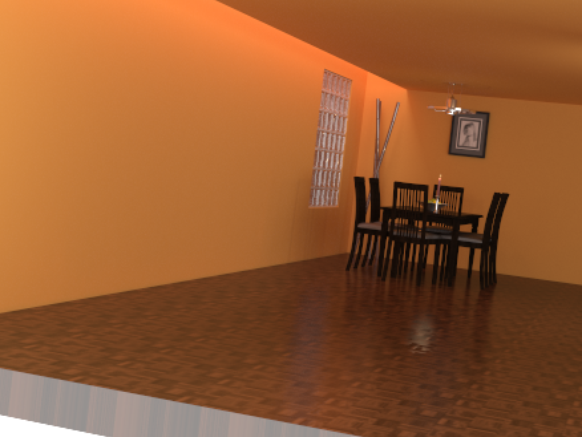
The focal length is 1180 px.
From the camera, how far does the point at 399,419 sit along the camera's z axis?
4.24m

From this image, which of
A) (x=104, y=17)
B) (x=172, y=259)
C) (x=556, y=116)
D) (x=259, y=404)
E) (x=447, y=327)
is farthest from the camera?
(x=556, y=116)

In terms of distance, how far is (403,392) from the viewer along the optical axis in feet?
15.6

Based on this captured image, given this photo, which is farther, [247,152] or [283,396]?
[247,152]

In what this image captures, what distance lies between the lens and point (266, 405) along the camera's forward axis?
419cm

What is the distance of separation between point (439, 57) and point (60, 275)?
353cm

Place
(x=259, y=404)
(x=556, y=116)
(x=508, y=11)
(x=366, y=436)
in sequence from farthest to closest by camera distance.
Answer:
(x=556, y=116)
(x=508, y=11)
(x=259, y=404)
(x=366, y=436)

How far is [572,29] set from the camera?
244 inches

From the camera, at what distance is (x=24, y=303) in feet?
18.8

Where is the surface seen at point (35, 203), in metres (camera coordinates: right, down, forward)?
(-1.25, -0.07, 5.71)

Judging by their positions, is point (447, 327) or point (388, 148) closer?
point (447, 327)

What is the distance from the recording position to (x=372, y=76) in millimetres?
12017

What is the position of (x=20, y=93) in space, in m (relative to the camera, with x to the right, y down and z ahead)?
(-1.26, -0.58, 5.44)

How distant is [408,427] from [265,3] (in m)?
3.03

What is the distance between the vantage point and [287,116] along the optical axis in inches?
376

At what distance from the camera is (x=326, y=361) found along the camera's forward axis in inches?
207

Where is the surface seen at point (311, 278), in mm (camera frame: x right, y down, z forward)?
(153, 452, 8995)

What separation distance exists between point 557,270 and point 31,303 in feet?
22.6

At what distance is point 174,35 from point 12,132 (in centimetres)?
193

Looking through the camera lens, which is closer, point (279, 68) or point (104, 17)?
point (104, 17)

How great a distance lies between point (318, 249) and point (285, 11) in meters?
4.55

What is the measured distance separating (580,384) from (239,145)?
3.69 metres

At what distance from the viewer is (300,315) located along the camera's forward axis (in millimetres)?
6750
